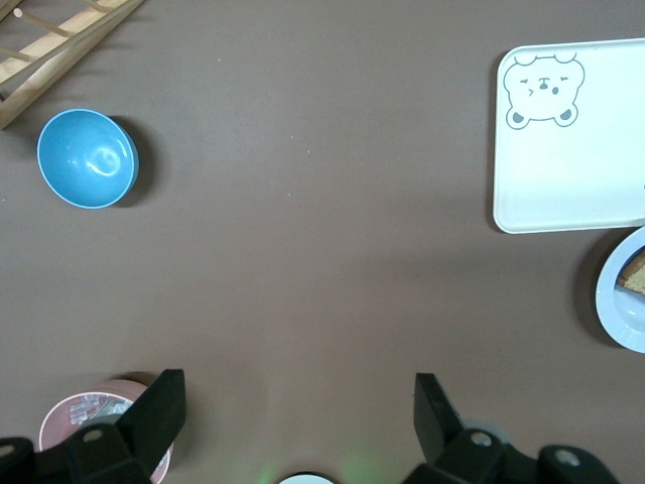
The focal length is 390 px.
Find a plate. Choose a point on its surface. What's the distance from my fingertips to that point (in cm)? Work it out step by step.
Where the fingertips would meet: pixel (301, 394), depth: about 16.4 cm
Plate: pixel (569, 125), depth: about 56.9 cm
Forward = object depth - fingertip depth = 56.9 - 16.4 = 40.5 cm
Right of the fingertips: about 36.9 cm
Down from the fingertips: about -24.0 cm
Distance = sqrt(forward^2 + right^2 + down^2) = sqrt(40.5^2 + 36.9^2 + (-24.0)^2) = 59.8 cm
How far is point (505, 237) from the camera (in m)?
0.608
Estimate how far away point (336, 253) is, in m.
0.616
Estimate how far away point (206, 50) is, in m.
0.556
